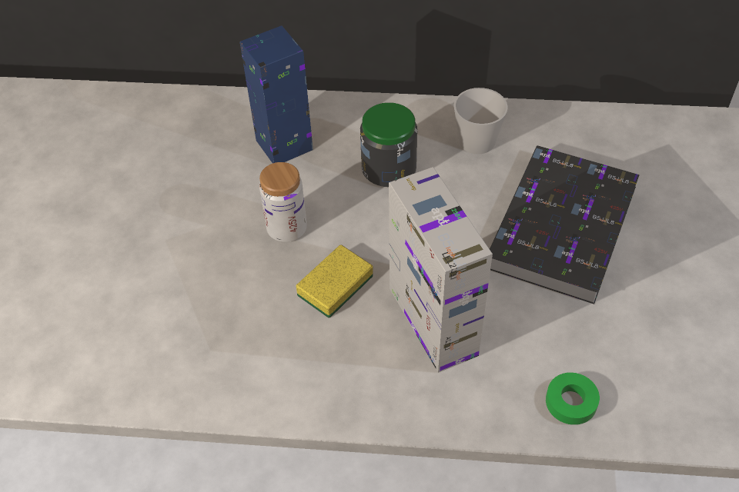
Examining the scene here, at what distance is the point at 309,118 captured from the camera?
1.501m

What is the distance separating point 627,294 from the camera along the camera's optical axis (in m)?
1.367

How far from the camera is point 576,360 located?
129.9cm

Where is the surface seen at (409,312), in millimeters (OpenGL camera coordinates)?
(56, -94, -1324)

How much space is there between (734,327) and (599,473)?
0.625 metres

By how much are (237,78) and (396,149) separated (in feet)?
1.951

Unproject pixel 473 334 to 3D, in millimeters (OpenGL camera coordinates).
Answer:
(140, -118, -1252)

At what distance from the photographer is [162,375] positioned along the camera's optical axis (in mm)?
1299

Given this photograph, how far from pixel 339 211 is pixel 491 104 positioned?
12.27 inches

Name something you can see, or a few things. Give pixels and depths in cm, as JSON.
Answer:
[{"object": "box", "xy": [437, 267], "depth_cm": 112.8}, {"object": "jar", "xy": [282, 201], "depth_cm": 135.9}]

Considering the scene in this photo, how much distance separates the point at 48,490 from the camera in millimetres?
1854

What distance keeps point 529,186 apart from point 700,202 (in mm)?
273

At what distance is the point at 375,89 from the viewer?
1.894 meters

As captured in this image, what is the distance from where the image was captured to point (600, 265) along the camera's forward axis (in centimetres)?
136.3

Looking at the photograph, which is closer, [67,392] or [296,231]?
[67,392]

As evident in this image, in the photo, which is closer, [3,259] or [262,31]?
[3,259]

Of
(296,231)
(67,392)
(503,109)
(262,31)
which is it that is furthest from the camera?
(262,31)

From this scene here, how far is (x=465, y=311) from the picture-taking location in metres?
1.197
